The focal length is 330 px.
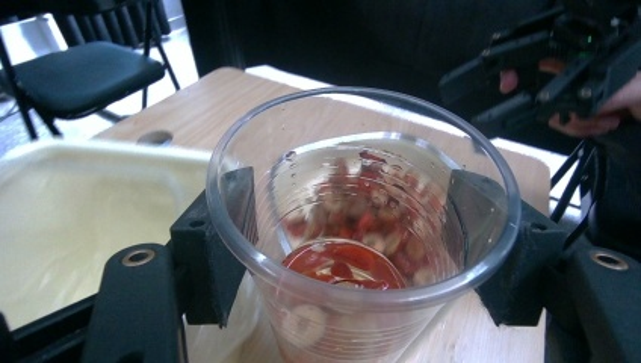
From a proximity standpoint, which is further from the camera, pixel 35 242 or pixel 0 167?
pixel 35 242

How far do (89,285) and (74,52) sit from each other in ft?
3.869

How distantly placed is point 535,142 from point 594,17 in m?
1.200

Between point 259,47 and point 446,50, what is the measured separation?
0.890m

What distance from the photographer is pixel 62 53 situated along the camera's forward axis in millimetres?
1089

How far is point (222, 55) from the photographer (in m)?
1.516

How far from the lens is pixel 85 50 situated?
1.117 m

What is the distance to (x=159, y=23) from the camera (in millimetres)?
2277

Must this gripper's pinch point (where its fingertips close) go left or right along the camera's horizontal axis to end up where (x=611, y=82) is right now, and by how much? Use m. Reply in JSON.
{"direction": "right", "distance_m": 0.184}

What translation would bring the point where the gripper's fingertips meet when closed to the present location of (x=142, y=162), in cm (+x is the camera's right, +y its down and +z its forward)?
(-13.4, -2.1, 11.5)

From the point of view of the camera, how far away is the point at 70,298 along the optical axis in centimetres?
25.3

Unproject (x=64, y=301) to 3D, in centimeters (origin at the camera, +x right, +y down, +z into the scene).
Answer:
(-19.7, 9.2, 25.0)

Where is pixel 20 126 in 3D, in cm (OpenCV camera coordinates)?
(-141.4, -26.2, 153.5)

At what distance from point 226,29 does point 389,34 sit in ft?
2.271

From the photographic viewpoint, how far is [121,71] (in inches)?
39.80

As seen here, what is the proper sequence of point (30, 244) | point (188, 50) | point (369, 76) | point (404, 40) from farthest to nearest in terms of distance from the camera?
point (188, 50) > point (369, 76) > point (404, 40) > point (30, 244)

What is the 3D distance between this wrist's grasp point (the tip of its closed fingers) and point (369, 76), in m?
1.401

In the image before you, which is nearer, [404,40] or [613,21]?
[613,21]

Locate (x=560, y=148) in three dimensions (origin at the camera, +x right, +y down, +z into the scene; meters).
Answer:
(0.897, -0.123, 1.220)

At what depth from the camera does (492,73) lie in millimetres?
280

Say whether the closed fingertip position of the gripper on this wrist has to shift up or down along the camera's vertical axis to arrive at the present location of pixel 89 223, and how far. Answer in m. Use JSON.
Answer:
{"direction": "down", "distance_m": 0.025}

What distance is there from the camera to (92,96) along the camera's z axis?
3.002 ft

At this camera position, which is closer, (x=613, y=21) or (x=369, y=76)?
(x=613, y=21)

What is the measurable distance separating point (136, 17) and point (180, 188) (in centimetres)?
241.2

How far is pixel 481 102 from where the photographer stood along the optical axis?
4.061 ft

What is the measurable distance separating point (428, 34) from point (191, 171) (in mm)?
1201

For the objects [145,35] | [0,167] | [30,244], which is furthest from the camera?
[145,35]
